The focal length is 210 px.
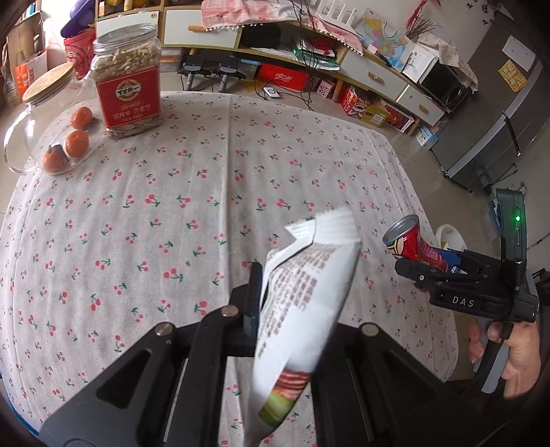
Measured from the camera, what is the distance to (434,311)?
9.61 inches

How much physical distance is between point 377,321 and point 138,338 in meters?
0.270

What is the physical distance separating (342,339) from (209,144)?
0.886ft

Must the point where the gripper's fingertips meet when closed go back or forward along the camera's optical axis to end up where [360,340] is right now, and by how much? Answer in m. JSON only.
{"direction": "back", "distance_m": 0.070}

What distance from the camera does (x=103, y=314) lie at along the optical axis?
0.464ft

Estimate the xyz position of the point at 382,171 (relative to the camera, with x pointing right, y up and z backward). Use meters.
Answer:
(0.225, 0.086, -0.358)

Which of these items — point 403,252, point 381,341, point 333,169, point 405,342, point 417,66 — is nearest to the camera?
point 381,341

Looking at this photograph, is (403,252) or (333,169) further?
(333,169)

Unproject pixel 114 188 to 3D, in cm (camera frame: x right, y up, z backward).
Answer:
(-17.9, 3.3, -20.3)

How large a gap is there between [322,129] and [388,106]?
1217 mm

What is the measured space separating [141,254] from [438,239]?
1.764 feet

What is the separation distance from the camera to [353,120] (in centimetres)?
109.4

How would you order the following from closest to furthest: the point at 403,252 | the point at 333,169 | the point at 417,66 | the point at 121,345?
the point at 121,345
the point at 403,252
the point at 333,169
the point at 417,66

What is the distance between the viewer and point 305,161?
12.13 inches

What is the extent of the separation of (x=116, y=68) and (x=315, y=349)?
0.973 feet

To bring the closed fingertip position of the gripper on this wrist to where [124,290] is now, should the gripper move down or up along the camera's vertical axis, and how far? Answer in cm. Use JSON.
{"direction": "down", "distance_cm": 3.6}

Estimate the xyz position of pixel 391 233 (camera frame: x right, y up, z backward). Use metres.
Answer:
(0.139, -0.020, -0.206)

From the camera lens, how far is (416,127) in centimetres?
135.4

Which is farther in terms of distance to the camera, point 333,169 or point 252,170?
point 333,169

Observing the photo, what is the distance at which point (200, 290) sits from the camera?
183mm

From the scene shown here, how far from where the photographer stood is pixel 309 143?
33.2 cm

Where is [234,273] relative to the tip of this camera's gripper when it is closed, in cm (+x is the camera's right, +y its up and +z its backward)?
(-3.1, -2.2, -7.0)

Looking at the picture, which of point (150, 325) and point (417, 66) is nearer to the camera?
point (150, 325)

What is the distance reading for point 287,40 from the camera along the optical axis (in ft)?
2.844

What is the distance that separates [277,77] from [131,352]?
4.141 ft

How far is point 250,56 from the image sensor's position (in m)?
0.880

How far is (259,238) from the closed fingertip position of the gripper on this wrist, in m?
0.101
